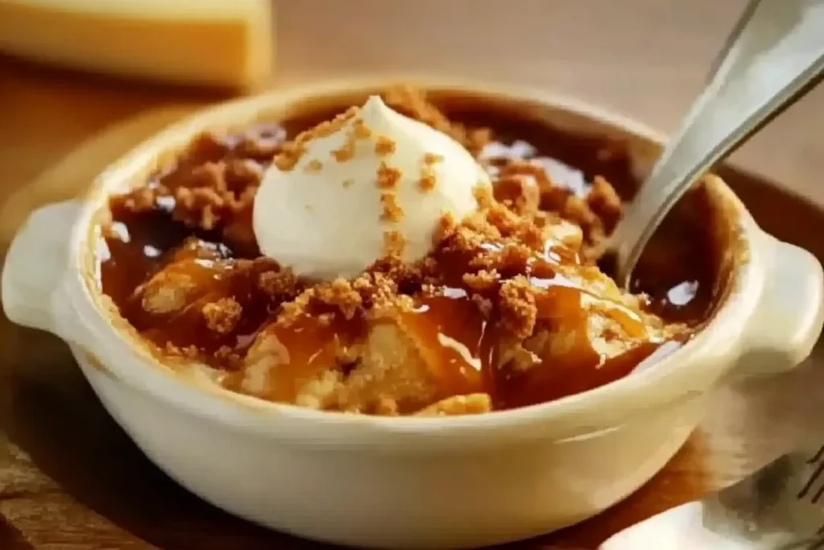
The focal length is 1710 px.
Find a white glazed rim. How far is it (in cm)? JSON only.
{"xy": [360, 426], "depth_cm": 29.1}
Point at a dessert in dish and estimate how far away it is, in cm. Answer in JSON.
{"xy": [389, 265], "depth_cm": 32.7}
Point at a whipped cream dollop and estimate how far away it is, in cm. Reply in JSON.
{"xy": [364, 193], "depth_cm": 33.7}
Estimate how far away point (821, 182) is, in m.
0.426
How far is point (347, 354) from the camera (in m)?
0.312
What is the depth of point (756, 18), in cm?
34.8
